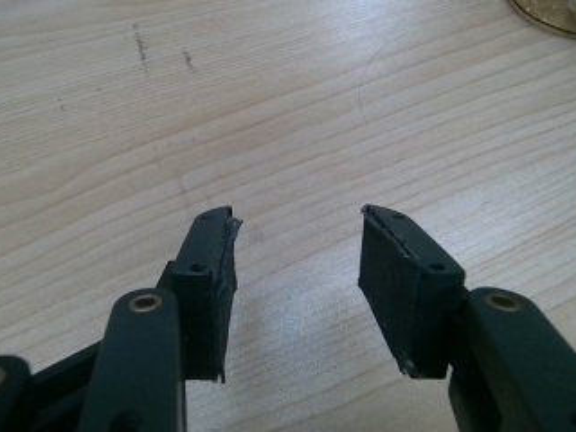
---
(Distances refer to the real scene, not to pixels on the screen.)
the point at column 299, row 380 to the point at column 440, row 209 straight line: 0.079 metres
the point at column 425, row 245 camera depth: 0.081 metres
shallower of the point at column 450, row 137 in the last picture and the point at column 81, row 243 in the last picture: the point at column 81, row 243 in the last picture
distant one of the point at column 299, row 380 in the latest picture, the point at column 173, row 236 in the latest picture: the point at column 173, row 236 in the latest picture
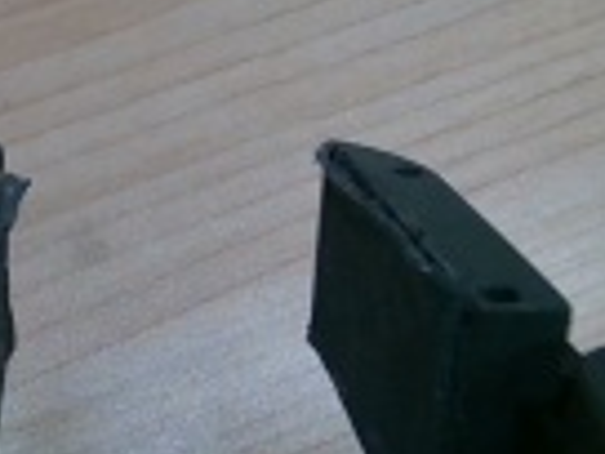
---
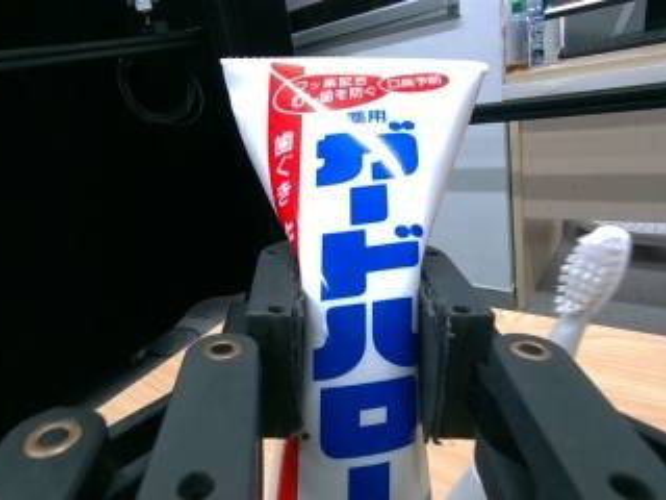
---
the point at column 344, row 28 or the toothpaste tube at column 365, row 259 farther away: the point at column 344, row 28
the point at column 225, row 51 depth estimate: 1.242 metres
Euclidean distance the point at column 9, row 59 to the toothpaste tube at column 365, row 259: 1.199 metres
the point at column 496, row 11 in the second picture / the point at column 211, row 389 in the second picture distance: 0.086 metres
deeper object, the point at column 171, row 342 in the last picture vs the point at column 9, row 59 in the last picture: the point at column 171, row 342 in the last picture
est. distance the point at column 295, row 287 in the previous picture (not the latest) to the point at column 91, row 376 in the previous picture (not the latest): 0.033 metres
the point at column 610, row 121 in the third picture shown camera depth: 1.164 metres
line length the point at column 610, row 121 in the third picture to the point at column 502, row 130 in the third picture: 0.257 metres
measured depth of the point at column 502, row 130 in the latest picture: 1.300 metres
